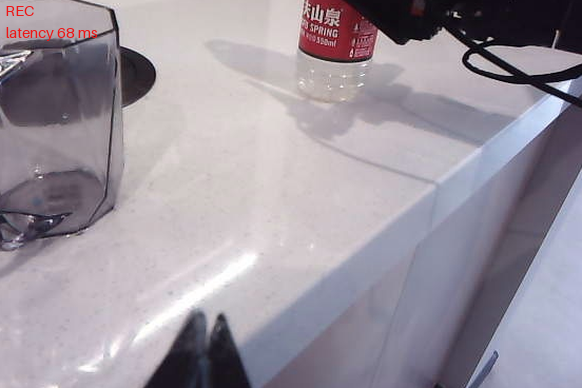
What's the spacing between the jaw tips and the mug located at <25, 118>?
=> Approx. 13.3cm.
